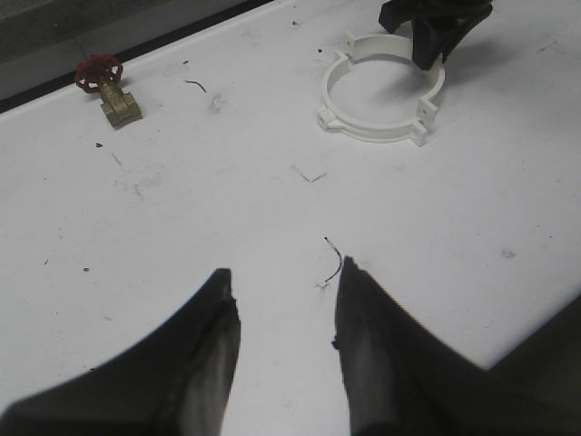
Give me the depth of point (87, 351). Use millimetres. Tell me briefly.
The distance from the camera to point (87, 351) is 334 millimetres.
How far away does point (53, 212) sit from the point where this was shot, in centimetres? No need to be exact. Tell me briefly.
The camera sees point (53, 212) at a depth of 41 centimetres.
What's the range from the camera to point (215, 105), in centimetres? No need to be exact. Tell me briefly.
Measured from the camera, point (215, 105) is 48 centimetres away.
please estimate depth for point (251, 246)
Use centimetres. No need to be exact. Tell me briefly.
Along the camera's viewing axis, point (251, 246) is 38 centimetres out.
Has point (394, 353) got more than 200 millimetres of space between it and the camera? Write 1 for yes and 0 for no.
0
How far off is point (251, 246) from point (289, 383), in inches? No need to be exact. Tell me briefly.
The 3D distance between point (289, 383) and point (251, 246) comes to 5 inches.
